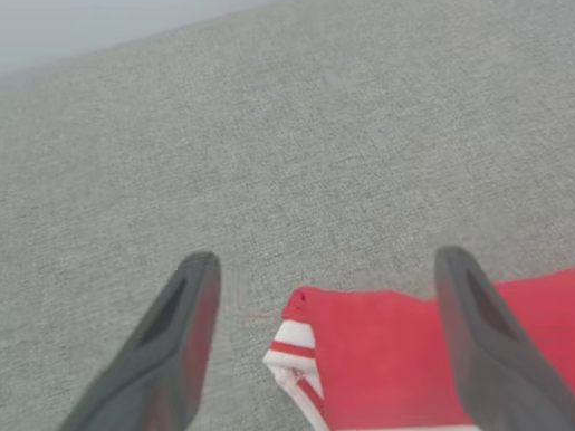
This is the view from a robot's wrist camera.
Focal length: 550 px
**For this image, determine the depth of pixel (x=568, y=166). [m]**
roughly 0.242 metres

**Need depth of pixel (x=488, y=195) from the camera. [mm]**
roughly 239 millimetres

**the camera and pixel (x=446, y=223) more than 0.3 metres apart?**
no

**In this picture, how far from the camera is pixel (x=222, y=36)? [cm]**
roughly 38.4 centimetres

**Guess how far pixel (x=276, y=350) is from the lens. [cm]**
roughly 20.5 centimetres

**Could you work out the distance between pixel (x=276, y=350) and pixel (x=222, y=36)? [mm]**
roughly 251 millimetres

